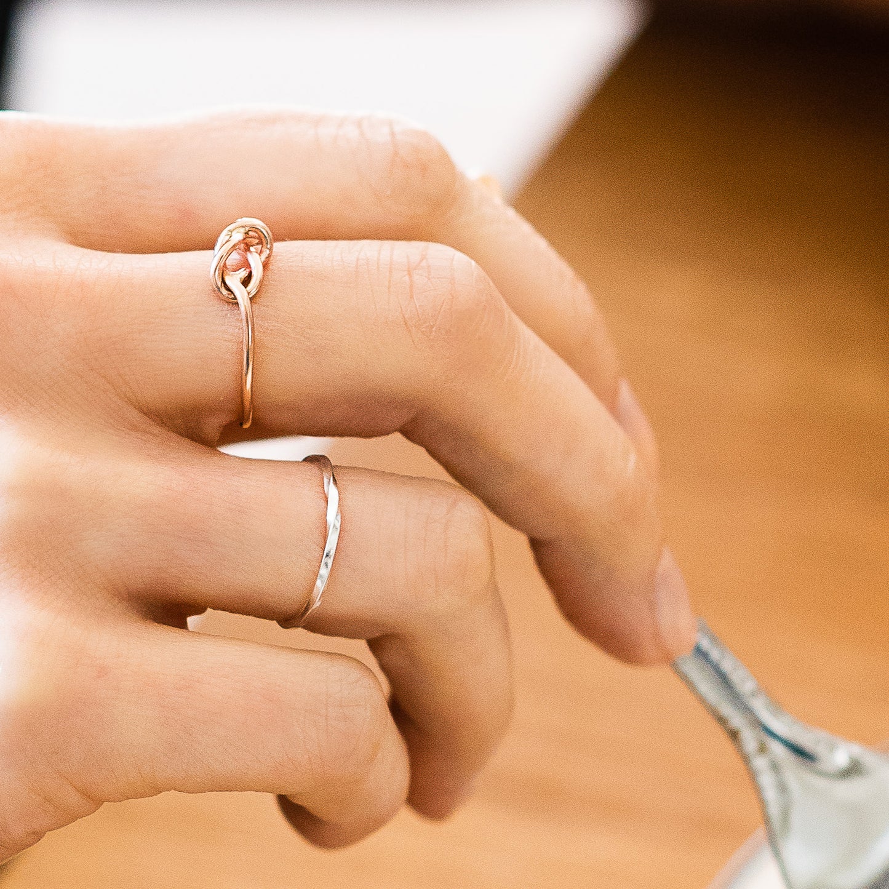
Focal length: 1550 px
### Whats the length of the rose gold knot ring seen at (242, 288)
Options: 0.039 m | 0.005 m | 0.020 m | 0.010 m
0.020 m

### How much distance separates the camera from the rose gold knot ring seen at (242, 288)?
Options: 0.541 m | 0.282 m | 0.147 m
0.147 m

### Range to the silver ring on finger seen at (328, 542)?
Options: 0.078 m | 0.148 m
0.148 m

